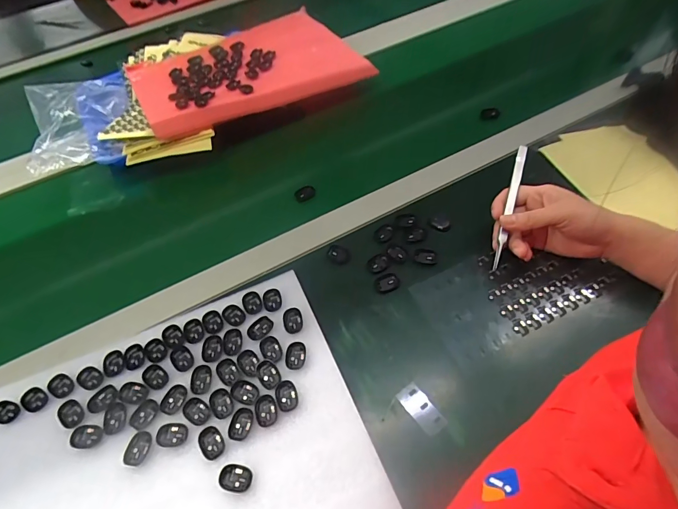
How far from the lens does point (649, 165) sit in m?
0.563

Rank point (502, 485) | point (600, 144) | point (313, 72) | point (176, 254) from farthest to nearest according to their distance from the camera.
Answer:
point (176, 254)
point (313, 72)
point (600, 144)
point (502, 485)

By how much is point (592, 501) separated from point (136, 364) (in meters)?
0.390

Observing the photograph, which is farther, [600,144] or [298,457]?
[600,144]

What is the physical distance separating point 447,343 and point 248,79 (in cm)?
51.8

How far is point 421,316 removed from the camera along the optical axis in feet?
1.368

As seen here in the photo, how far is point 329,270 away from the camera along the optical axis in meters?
0.453

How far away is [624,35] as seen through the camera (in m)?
1.031

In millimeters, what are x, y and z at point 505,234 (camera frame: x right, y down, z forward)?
(175, -21, 412)

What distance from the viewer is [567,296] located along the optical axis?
1.357 feet

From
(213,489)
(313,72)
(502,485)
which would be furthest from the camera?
(313,72)

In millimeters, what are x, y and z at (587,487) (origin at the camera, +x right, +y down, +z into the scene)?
(99, 93, 156)

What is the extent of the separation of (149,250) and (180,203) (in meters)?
0.183

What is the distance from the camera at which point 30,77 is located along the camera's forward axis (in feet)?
2.665

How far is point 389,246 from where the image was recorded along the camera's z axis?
1.520ft

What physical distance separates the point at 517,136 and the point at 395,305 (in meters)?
0.353

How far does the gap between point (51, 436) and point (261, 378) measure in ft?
0.648

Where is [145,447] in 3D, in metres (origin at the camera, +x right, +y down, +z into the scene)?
(-0.173, 0.172, 0.350)

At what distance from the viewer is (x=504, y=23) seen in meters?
0.848

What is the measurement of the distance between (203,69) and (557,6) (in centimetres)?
76.1

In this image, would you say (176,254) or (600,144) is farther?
(176,254)

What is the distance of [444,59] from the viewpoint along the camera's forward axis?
89.1cm
